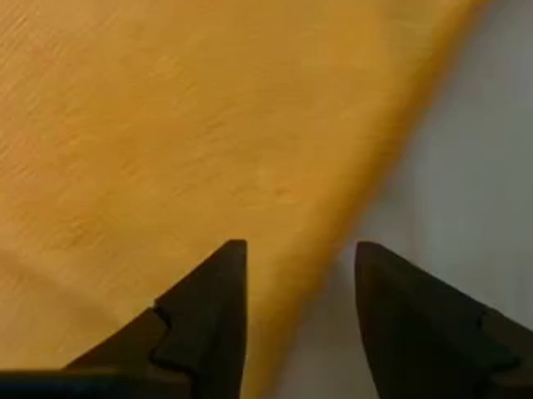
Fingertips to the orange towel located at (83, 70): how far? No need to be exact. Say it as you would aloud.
Eight centimetres
